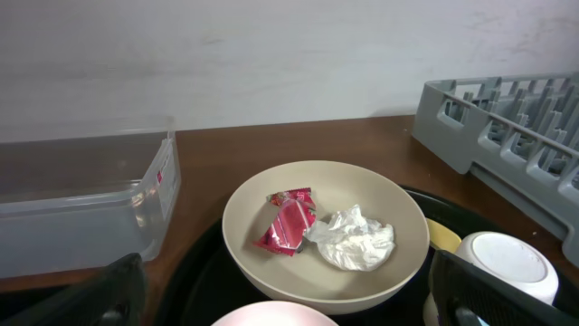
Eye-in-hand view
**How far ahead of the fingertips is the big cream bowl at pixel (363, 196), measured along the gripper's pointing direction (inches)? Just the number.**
9.4

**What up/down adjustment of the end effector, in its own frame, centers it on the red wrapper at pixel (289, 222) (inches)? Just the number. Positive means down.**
4.3

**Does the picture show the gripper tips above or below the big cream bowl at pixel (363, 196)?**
below

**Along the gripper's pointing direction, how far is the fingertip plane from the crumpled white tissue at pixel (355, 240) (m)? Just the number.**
0.157

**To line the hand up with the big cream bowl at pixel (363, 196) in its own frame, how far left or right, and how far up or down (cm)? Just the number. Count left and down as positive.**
[-9.0, 12.4]

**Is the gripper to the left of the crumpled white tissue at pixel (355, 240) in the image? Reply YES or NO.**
YES

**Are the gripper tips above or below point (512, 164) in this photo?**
below

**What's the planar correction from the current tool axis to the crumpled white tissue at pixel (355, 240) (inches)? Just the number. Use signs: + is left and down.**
[-2.6, 4.9]

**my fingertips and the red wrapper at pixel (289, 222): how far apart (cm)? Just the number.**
20.0

